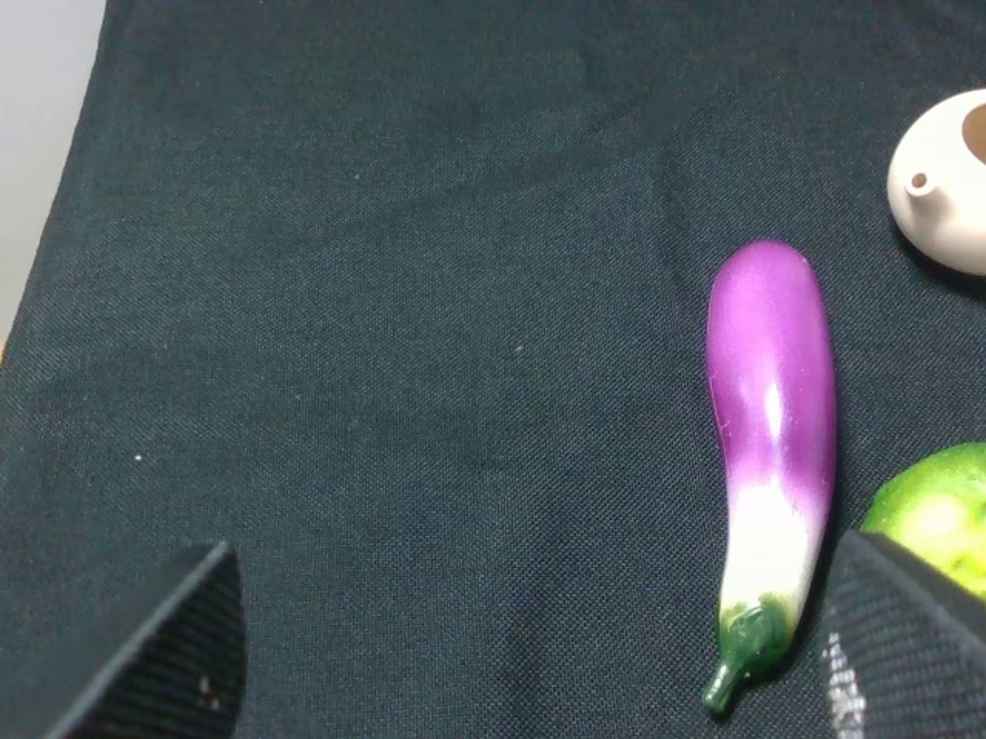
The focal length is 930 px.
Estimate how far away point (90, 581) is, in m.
0.370
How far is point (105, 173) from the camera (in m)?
0.484
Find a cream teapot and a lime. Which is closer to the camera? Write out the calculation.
Cream teapot: at (949, 177), depth ≈ 40.2 cm
Lime: at (940, 507), depth ≈ 32.3 cm
Compare the depths: 32.3 < 40.2
Closer: lime
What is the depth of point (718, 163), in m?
0.476
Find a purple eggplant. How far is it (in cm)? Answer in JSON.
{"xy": [769, 416], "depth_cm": 35.6}
